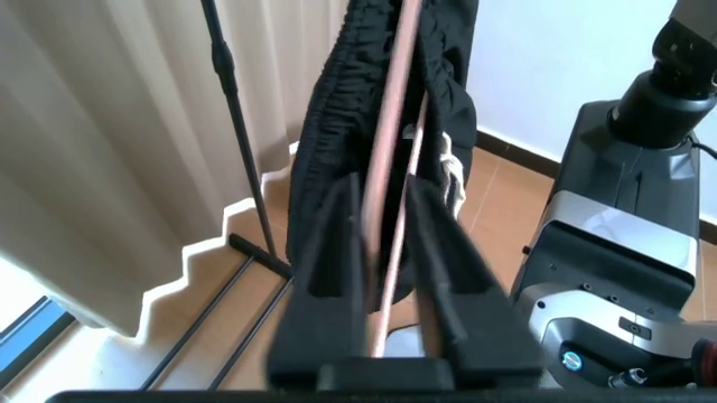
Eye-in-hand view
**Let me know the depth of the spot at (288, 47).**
roughly 1.17m

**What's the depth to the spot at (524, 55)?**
roughly 1.29m

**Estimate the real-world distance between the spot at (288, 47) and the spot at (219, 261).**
roughly 0.76m

